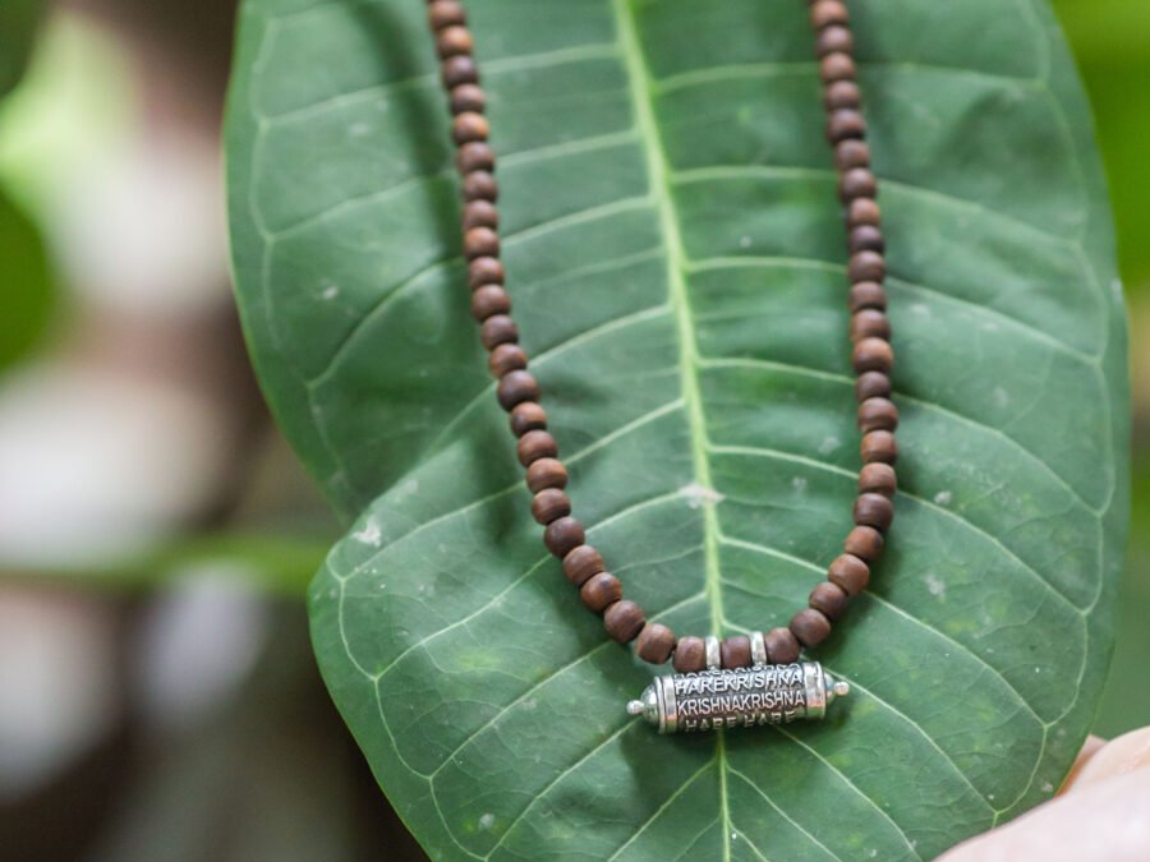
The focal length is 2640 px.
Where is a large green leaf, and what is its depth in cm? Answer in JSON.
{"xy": [667, 258], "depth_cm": 47.8}
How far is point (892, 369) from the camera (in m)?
0.467
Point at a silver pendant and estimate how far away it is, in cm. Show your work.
Pixel: (739, 692)
Edges: (629, 704), (845, 683)
Span in the image = √((845 - 629)² + (704 - 683)²) = 217 px
Actual span ≈ 3.5 cm
Depth = focal length × actual span / span in the image = 2640 × 3.5 / 217 = 42.6 cm
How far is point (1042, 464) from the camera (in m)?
0.454
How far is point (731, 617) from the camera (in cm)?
44.7
